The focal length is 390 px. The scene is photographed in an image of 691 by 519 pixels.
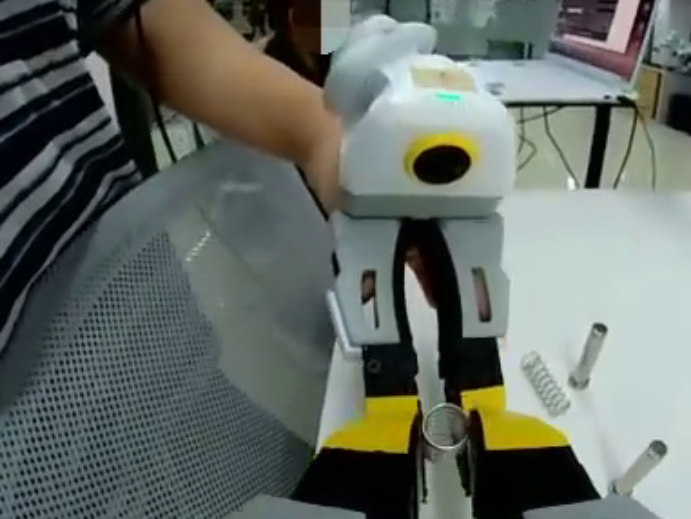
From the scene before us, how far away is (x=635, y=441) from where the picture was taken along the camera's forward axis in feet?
0.603

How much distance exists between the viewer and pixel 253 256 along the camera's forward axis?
31.5 cm

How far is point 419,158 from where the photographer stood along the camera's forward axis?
0.137 m

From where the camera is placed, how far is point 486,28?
4.463 m

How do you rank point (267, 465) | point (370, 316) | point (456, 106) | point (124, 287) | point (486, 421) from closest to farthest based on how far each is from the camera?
point (486, 421), point (456, 106), point (370, 316), point (124, 287), point (267, 465)

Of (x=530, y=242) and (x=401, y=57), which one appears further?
(x=530, y=242)

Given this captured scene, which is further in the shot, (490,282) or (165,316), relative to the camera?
(165,316)

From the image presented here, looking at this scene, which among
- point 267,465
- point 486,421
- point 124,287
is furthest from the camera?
point 267,465

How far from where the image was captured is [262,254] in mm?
324

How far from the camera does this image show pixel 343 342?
6.29 inches

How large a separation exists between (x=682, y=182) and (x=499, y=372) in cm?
330.5

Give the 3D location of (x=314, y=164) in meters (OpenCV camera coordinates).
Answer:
(-0.019, -0.055, 0.222)

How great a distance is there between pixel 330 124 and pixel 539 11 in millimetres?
5818

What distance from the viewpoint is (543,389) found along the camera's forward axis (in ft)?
0.775

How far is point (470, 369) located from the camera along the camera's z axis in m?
0.151

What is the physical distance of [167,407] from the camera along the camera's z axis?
0.673 ft

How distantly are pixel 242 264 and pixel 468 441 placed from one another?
23.5cm

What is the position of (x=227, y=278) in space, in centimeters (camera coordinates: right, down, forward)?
(-9.1, 1.5, 28.5)

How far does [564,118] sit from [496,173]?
13.438 feet

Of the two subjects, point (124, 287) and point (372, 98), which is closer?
point (372, 98)

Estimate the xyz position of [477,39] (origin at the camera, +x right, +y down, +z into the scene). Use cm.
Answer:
(174.0, -315.5, 458.7)

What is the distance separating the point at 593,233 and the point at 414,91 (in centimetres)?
39.3

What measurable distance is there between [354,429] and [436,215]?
10.7cm
